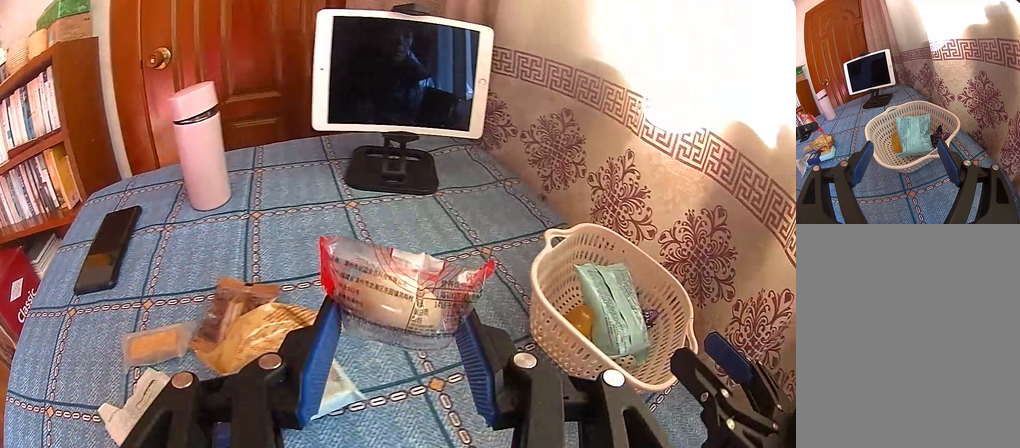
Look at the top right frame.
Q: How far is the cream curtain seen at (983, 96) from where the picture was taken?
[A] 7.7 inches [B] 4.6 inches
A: A
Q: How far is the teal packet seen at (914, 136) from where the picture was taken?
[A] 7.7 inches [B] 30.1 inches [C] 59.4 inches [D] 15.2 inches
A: A
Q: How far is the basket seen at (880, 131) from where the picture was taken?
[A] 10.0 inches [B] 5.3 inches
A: A
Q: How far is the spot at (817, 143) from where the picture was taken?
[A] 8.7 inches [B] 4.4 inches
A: A
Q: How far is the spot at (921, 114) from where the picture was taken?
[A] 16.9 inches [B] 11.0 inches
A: B
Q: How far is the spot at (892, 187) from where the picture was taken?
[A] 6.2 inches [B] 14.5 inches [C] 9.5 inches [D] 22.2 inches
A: A
